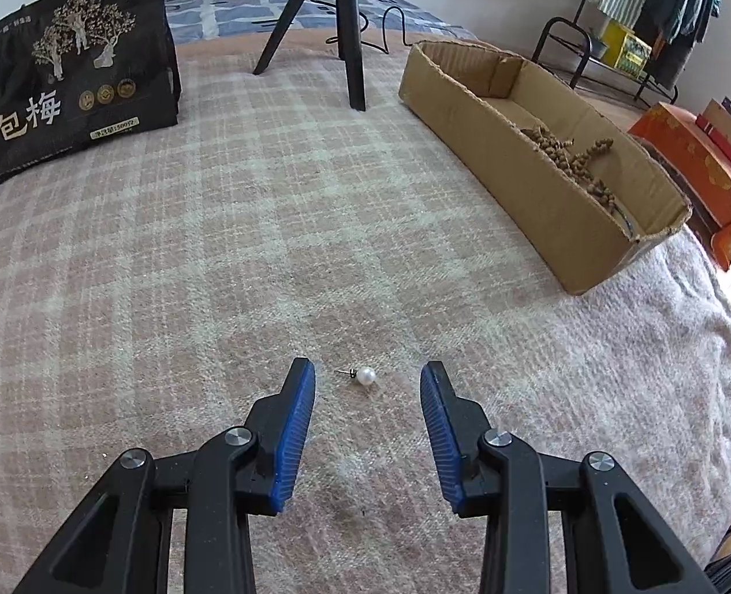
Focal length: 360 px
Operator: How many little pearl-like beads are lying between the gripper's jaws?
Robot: One
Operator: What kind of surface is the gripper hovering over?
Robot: A beige and white plaid cloth
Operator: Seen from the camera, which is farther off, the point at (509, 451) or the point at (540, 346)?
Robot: The point at (540, 346)
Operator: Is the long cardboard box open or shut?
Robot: Open at the top
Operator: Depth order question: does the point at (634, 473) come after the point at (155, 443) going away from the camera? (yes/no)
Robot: Yes
